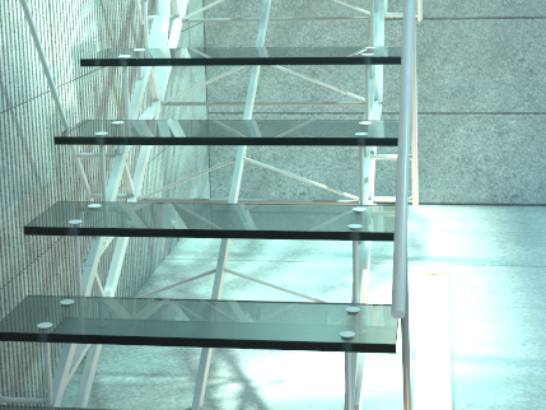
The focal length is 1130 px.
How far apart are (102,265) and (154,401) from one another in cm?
60

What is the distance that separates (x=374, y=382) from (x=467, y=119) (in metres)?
2.01

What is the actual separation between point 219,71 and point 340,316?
272 cm

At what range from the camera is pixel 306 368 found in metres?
3.19

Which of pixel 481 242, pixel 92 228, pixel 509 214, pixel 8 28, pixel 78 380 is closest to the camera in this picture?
pixel 92 228

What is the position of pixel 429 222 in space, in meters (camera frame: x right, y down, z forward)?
(0.64, 0.07, 4.66)

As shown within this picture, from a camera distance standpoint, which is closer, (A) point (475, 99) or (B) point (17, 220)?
(B) point (17, 220)

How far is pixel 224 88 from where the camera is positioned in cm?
494

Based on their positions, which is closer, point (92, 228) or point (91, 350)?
point (92, 228)

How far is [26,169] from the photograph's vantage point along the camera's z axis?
2795 millimetres

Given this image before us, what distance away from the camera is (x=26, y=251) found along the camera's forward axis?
9.24 feet

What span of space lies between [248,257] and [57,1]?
1.52 m

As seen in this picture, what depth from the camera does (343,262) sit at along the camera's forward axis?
4.14 m

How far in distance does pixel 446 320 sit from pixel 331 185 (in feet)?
5.02

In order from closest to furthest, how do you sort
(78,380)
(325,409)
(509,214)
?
(325,409)
(78,380)
(509,214)

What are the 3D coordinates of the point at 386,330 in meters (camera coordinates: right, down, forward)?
(0.23, 0.25, 2.27)

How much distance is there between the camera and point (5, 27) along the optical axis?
2653mm

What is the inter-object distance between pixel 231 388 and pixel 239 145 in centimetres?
68

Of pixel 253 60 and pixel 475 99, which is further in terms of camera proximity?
pixel 475 99

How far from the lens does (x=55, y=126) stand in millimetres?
3003

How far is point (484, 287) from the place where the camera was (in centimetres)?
384

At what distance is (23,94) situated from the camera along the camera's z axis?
277cm

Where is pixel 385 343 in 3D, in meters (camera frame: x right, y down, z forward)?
(0.22, 0.27, 2.21)
